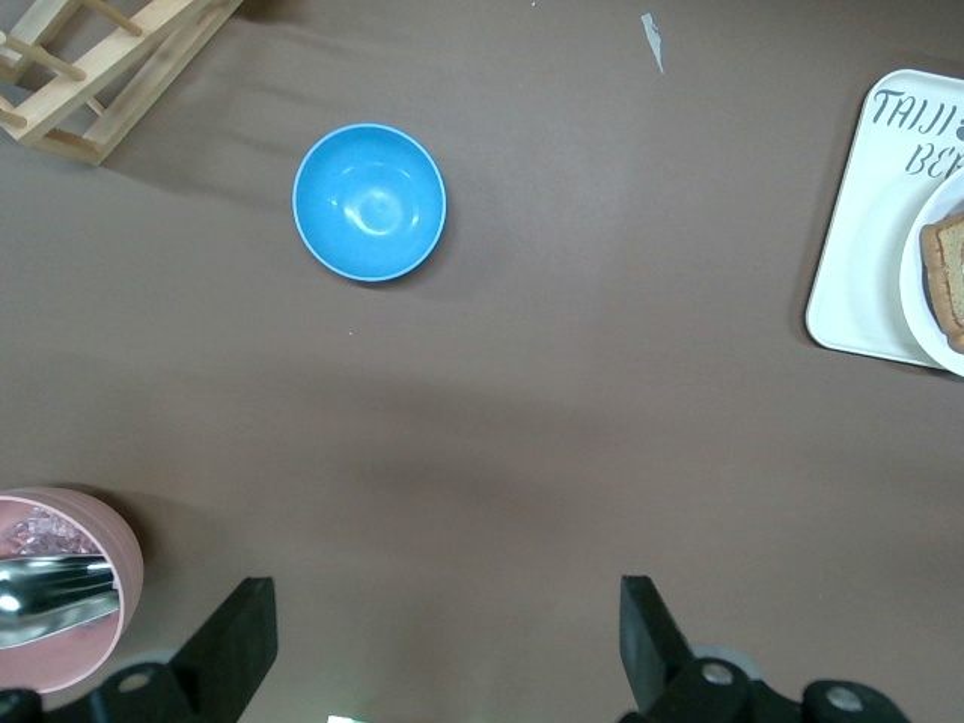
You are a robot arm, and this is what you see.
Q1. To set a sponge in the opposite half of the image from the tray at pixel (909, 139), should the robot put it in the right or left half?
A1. left

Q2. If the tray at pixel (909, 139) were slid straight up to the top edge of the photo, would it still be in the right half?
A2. yes

